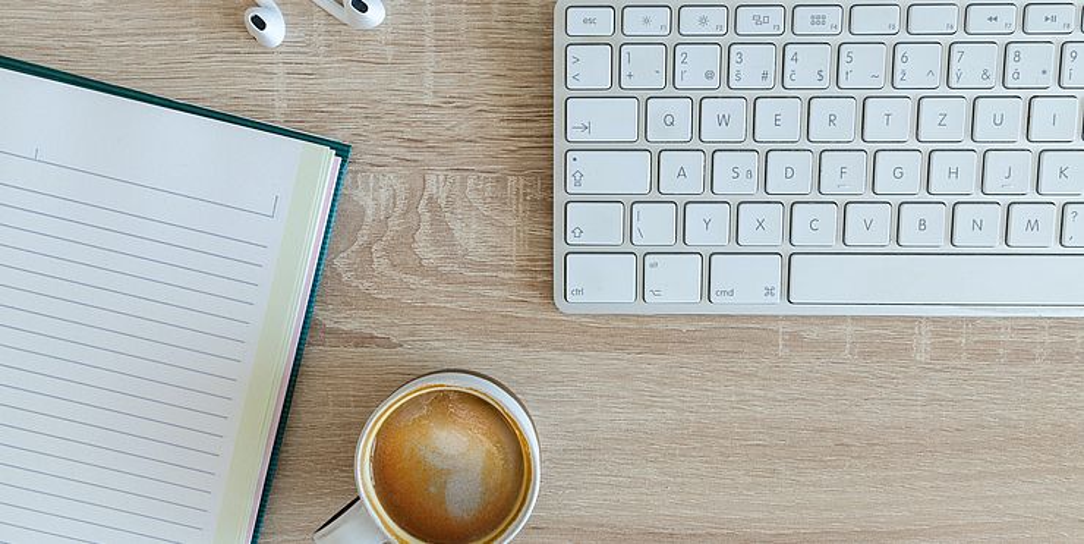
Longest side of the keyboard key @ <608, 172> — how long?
1.2in
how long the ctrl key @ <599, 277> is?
1.0in
